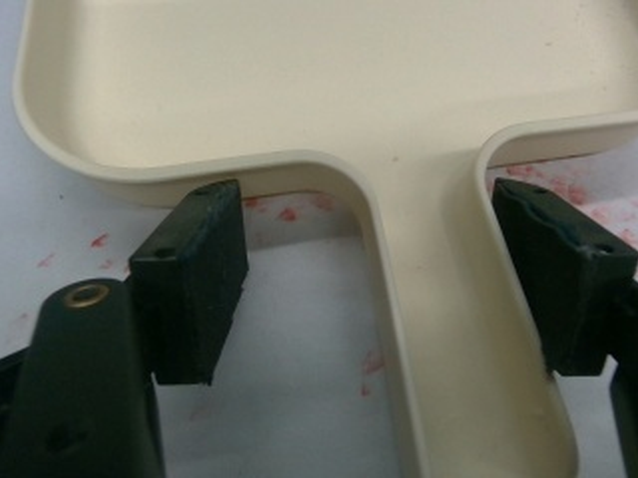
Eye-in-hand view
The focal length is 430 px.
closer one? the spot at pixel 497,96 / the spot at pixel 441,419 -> the spot at pixel 441,419
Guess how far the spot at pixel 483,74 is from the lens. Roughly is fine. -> 11 cm
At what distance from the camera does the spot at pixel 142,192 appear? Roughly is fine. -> 9 cm
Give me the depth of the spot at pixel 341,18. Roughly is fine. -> 12 cm
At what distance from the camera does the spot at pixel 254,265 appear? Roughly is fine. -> 10 cm
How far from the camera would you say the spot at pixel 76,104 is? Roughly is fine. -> 11 cm
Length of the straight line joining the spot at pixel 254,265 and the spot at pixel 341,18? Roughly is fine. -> 8 cm
